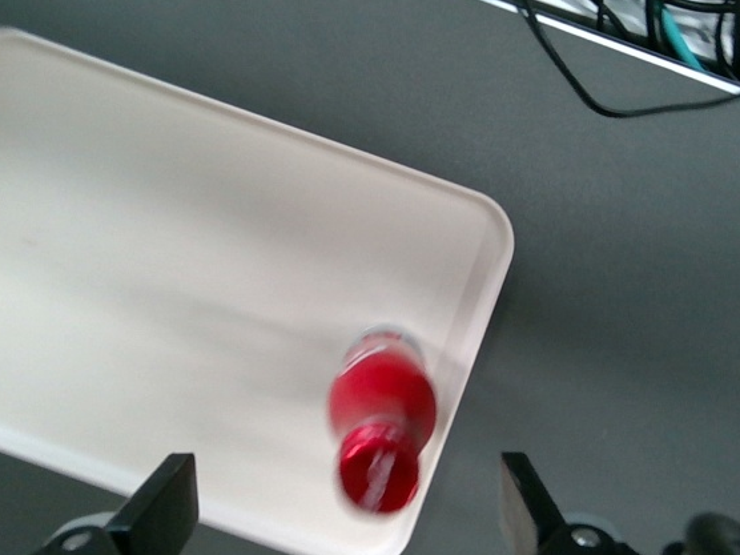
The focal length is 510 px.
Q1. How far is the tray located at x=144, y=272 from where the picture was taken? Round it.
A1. The tray located at x=144, y=272 sits about 14 inches away.

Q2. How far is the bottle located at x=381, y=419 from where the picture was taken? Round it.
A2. The bottle located at x=381, y=419 sits about 8 inches away.

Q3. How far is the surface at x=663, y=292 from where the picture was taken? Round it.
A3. The surface at x=663, y=292 sits about 13 inches away.

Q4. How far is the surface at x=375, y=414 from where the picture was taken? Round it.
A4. The surface at x=375, y=414 sits about 9 inches away.

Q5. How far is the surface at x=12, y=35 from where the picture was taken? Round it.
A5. The surface at x=12, y=35 sits about 13 inches away.

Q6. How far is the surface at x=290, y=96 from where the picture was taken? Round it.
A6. The surface at x=290, y=96 sits about 13 inches away.

